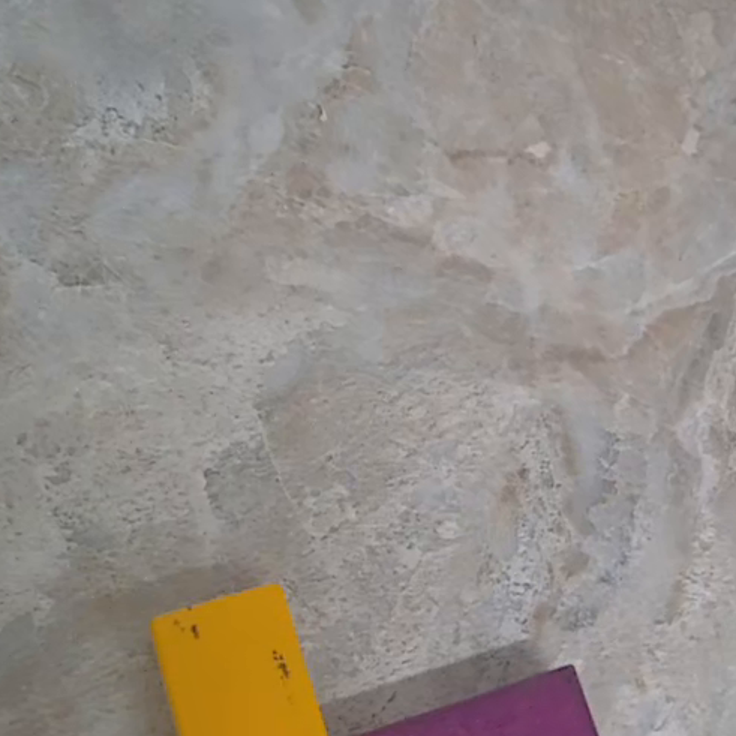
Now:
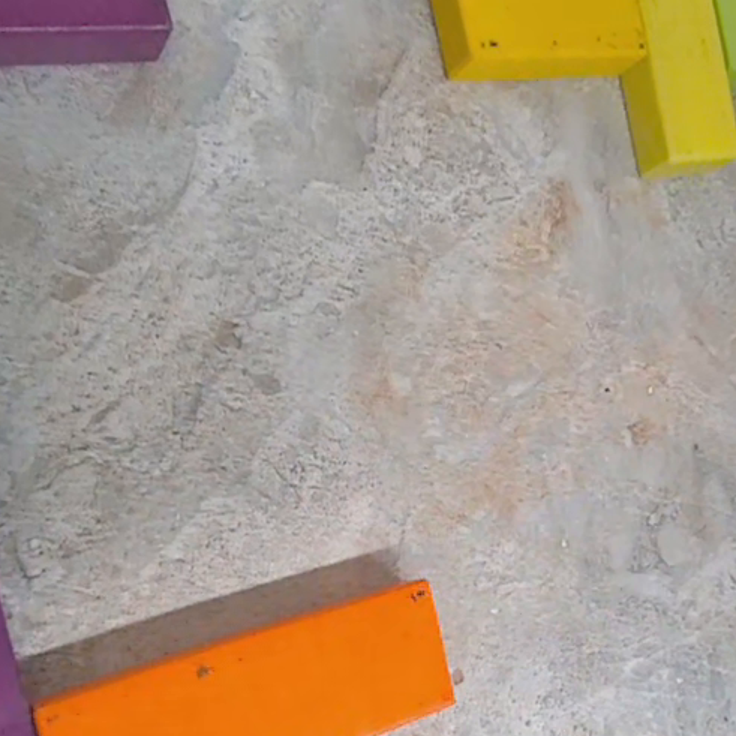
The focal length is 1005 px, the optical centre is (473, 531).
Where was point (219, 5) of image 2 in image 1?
[637, 723]
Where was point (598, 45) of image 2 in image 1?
out of view
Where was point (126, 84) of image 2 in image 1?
out of view
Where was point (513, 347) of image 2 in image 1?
out of view
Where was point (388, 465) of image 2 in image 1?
out of view
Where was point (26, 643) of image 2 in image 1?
out of view
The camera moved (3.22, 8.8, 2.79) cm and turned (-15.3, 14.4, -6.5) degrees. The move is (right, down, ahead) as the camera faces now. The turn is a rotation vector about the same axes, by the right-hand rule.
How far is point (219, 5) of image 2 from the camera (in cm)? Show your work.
In image 1: (637, 723)
Lens distortion: small, but non-square pixels can throw off triangulation
Depth by eye ~ 22.5 cm
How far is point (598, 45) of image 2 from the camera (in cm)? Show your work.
In image 1: out of view, so can't triangulate
Depth by eye ~ 26.4 cm
